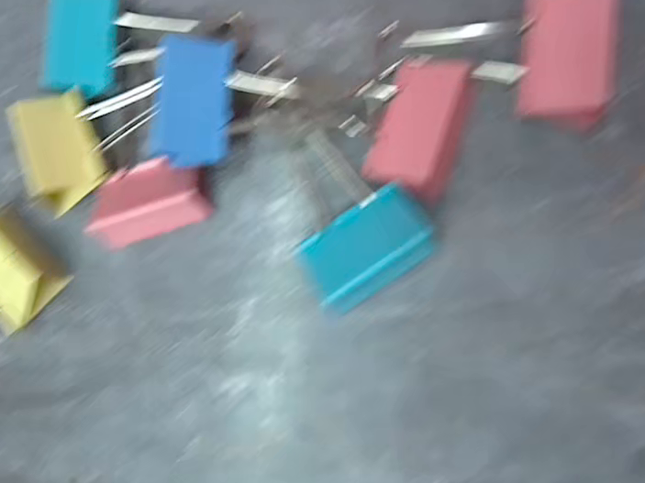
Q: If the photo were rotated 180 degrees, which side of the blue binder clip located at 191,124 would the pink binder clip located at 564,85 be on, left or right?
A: Left
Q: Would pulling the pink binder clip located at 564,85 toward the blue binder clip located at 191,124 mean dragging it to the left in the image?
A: Yes
